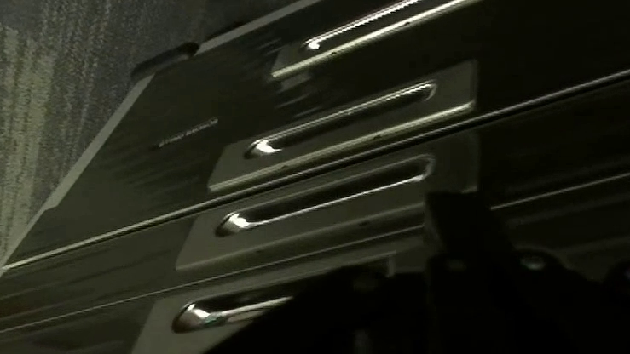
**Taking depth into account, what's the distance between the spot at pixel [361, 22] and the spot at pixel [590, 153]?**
13.1 inches.

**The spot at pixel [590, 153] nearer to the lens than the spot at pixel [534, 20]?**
Yes.

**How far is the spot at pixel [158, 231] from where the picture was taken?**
18.2 inches.

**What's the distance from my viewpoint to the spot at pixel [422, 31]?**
19.7 inches.

